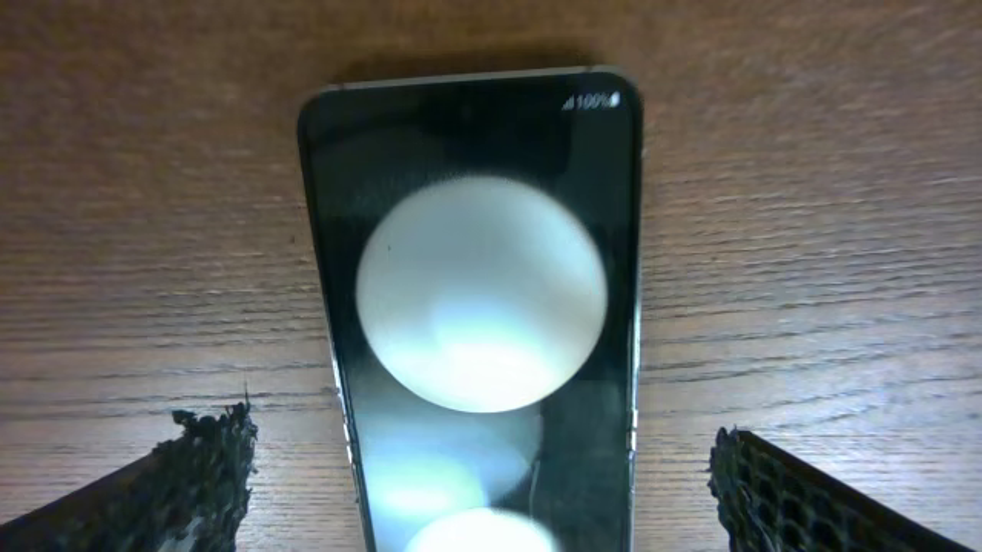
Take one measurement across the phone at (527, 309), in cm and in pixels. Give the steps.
Real size: about 7.2 cm
Opposite edges: (326, 309), (639, 309)
Size in the image = 639 - 326 = 313 px
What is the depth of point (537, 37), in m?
0.103
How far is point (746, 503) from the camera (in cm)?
8.9
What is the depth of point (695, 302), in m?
0.117
